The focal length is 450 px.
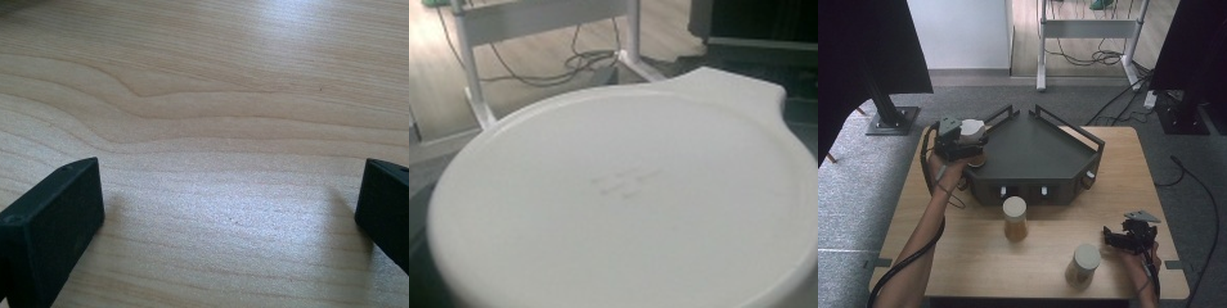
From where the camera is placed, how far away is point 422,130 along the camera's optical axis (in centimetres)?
184.6

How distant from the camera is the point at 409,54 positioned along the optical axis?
8.071 ft

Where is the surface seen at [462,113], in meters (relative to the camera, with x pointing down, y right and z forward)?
(-0.172, -0.649, 1.944)

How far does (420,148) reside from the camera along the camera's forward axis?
1.75 meters

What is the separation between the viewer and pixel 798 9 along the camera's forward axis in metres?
1.12

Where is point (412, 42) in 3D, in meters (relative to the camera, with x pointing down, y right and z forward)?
(-0.633, -1.152, 2.603)

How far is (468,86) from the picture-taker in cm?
214.0

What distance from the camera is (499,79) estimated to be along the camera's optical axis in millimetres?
2173

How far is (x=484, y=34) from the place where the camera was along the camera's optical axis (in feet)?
6.13

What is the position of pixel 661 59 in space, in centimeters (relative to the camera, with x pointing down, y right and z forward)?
(-47.4, 24.1, 229.4)

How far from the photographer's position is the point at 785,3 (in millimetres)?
1137

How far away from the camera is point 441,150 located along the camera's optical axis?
1733 mm
